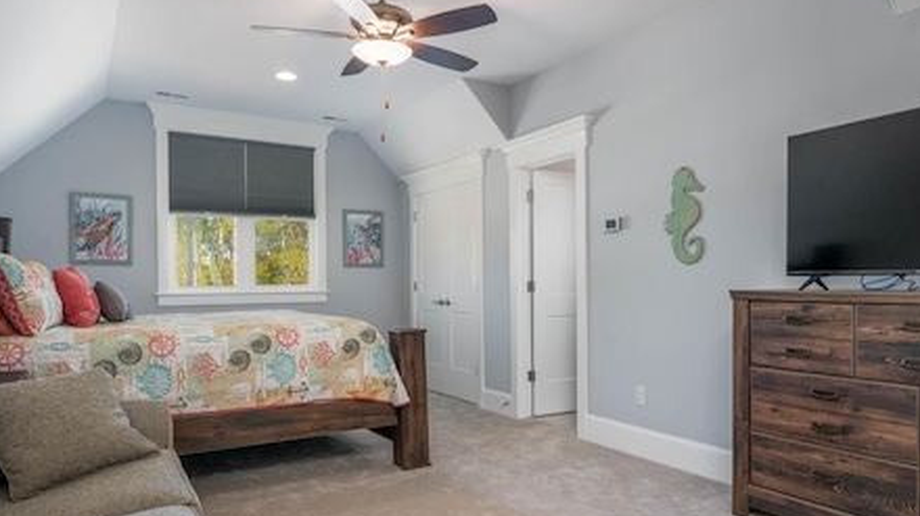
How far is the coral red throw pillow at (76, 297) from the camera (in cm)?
369.5
